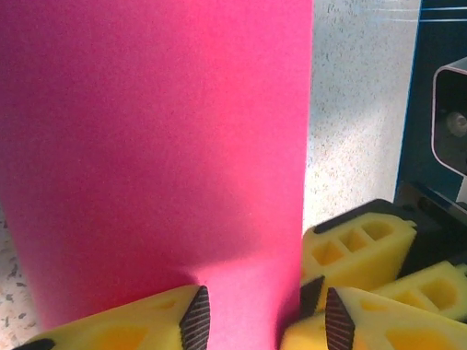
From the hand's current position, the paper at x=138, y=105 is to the left.
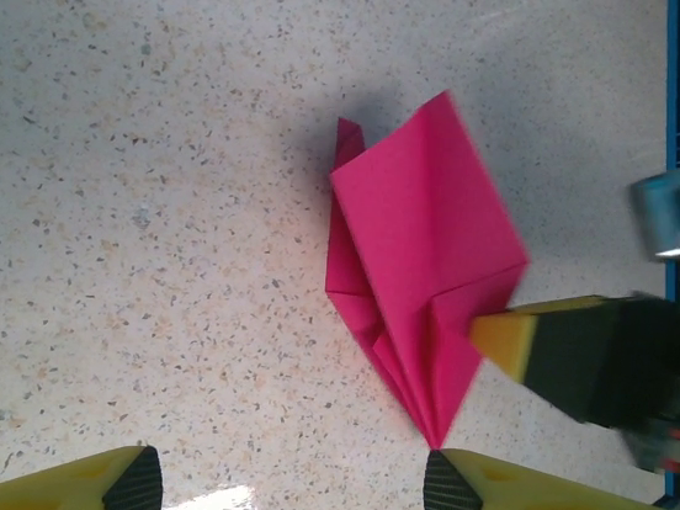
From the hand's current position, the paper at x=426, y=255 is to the right.
